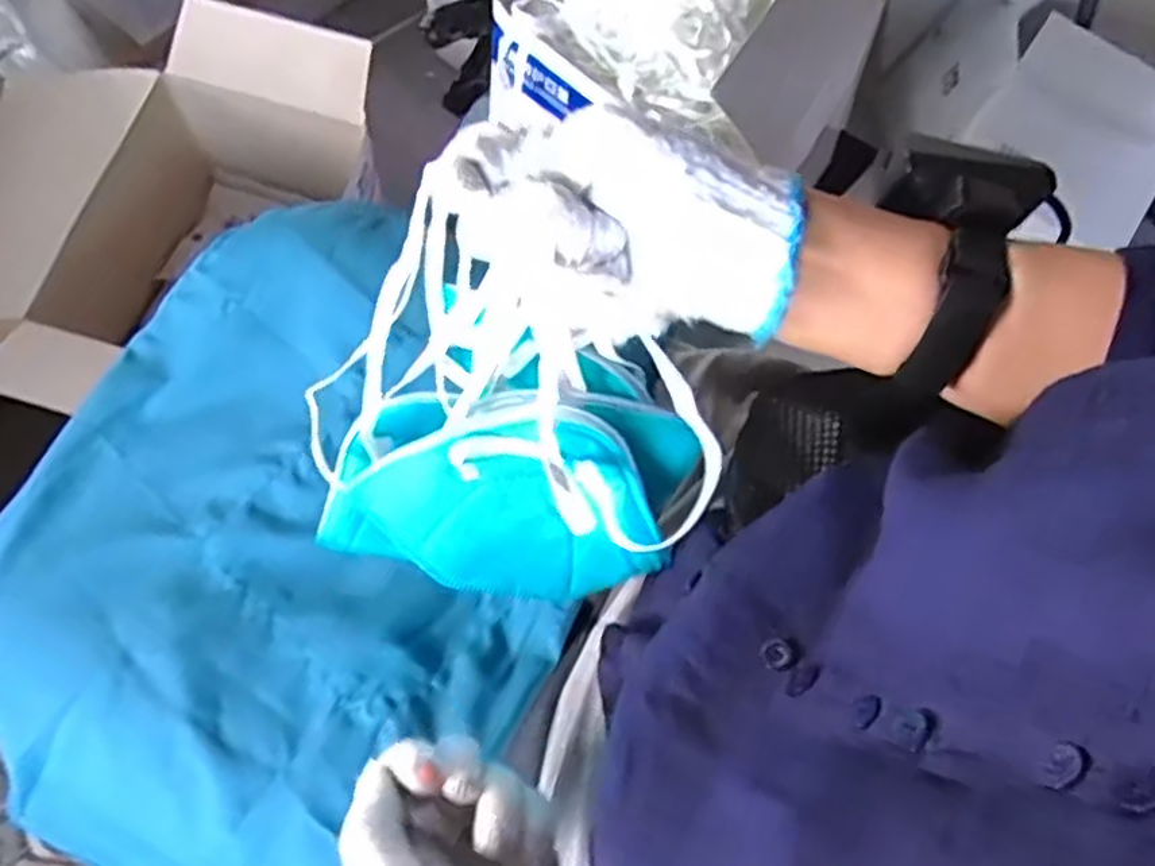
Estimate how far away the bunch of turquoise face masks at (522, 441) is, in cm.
38.6
